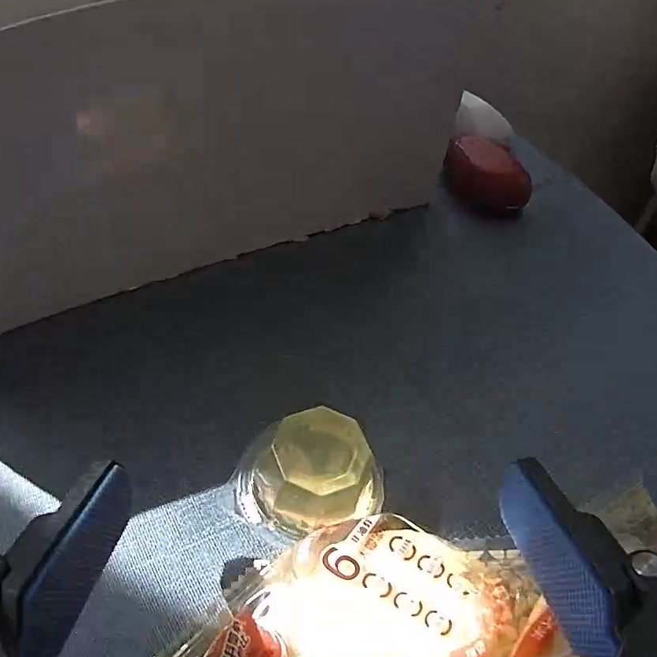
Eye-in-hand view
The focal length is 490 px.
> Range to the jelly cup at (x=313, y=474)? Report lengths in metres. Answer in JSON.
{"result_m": 0.122}
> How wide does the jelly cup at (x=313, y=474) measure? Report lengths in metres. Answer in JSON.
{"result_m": 0.032}
